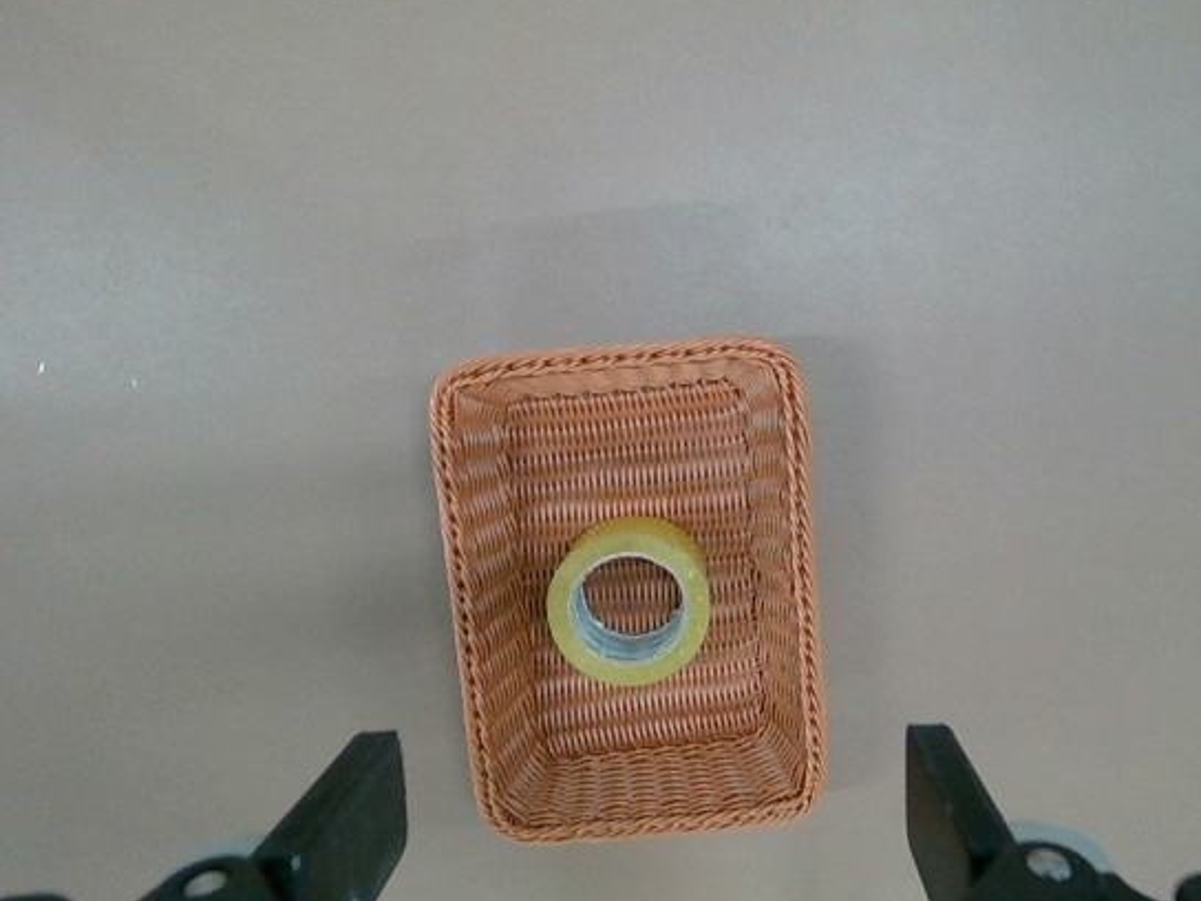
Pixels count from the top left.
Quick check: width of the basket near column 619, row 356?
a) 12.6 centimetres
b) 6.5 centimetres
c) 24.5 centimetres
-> c
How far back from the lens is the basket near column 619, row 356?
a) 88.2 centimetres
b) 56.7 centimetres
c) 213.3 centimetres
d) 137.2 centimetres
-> b
